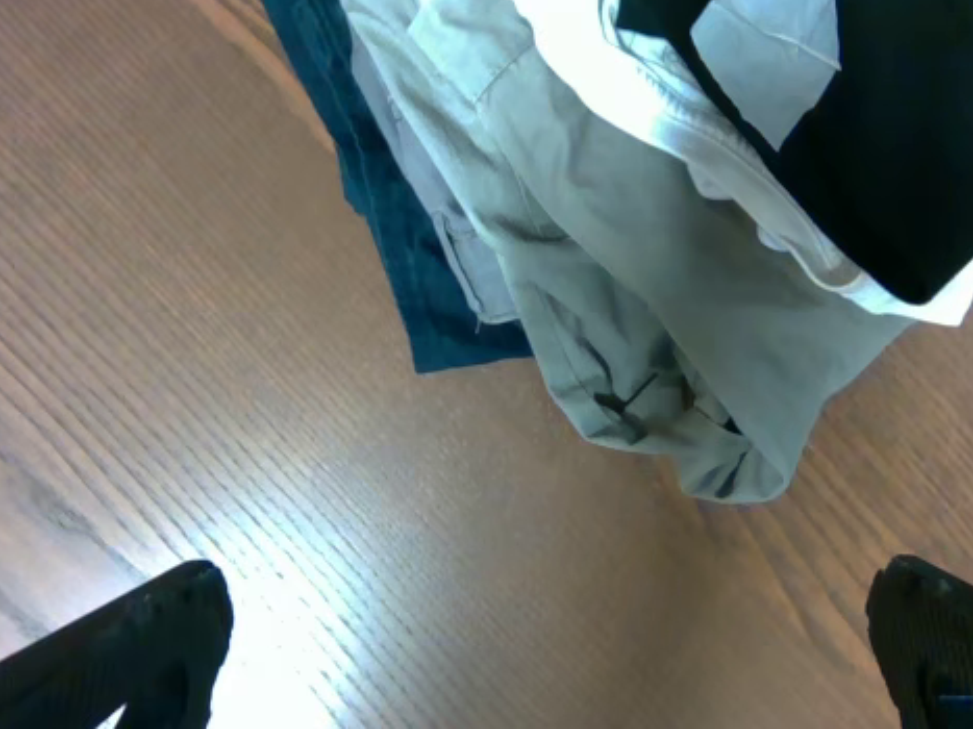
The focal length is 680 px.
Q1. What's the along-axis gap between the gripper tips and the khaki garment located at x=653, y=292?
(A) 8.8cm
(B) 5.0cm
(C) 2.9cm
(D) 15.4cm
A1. (D) 15.4cm

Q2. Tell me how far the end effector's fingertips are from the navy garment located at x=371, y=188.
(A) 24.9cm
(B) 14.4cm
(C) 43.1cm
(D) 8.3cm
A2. (A) 24.9cm

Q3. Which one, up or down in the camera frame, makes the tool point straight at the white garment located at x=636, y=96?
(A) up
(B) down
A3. (A) up

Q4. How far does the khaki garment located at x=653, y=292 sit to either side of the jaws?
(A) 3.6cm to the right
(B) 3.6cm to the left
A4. (A) 3.6cm to the right

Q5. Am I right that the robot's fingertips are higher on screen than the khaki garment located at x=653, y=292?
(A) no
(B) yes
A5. (A) no

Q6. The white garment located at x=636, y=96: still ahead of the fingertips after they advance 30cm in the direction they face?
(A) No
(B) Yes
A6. (A) No

